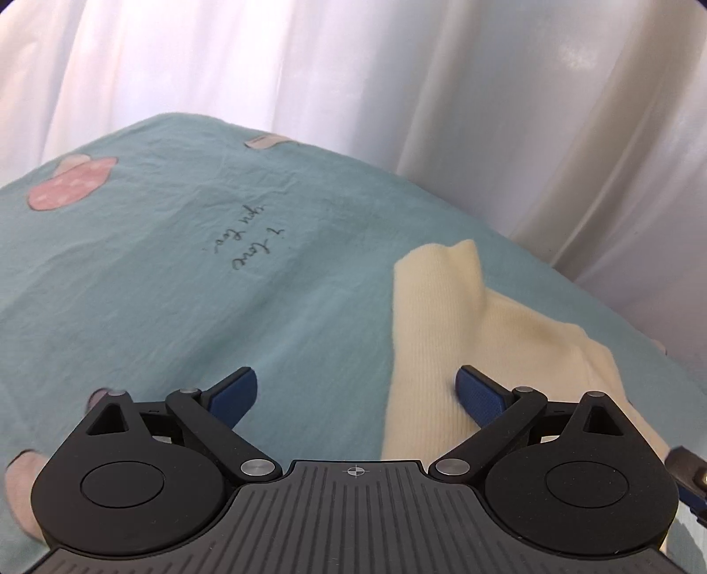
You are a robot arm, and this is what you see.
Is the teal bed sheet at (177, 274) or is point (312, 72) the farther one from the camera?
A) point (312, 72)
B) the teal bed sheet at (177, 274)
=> A
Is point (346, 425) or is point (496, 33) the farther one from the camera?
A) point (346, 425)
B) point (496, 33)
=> B
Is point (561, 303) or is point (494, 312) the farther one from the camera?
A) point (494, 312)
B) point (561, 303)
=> B
